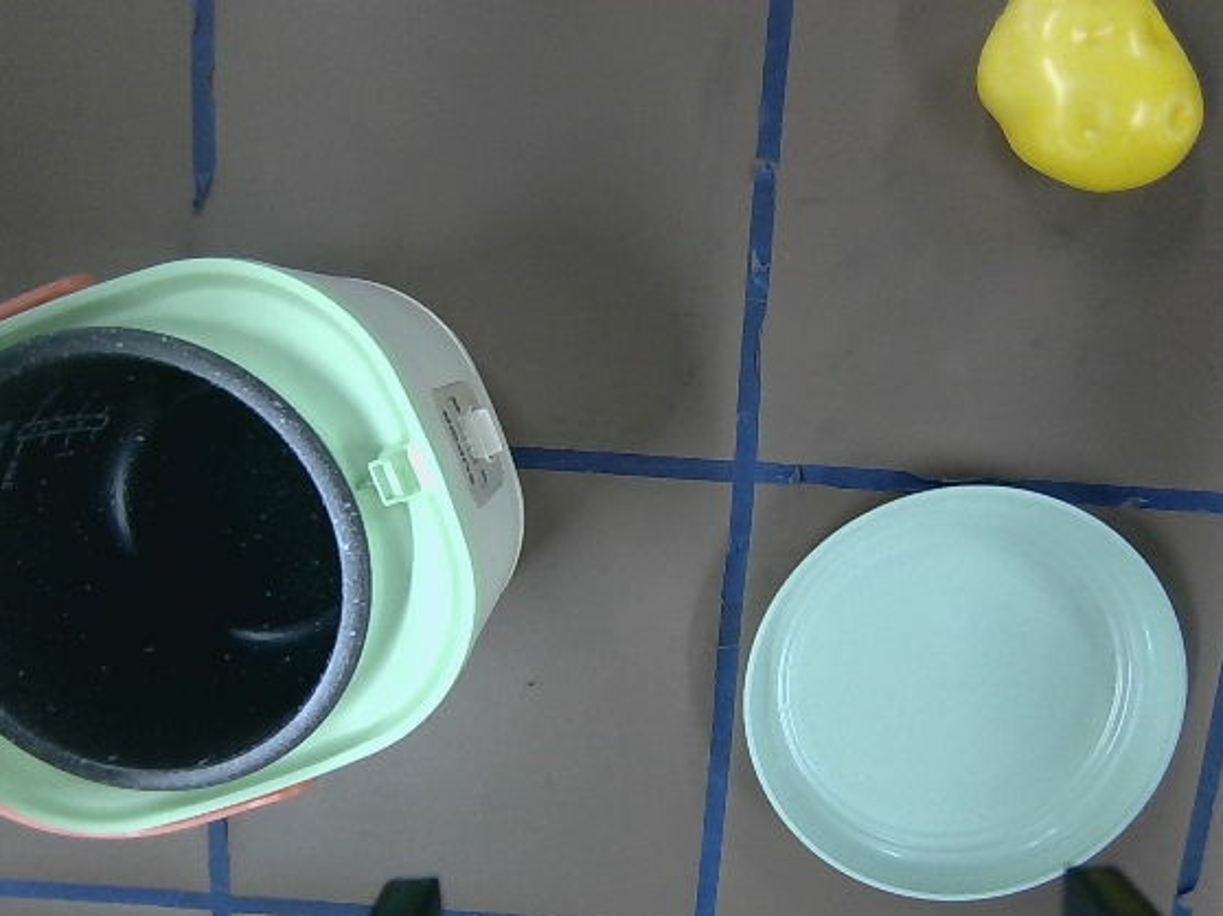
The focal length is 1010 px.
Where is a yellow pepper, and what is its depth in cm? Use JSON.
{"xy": [1088, 82], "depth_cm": 38.9}
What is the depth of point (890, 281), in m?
0.450
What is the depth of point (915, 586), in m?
0.473
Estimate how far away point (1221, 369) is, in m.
0.457
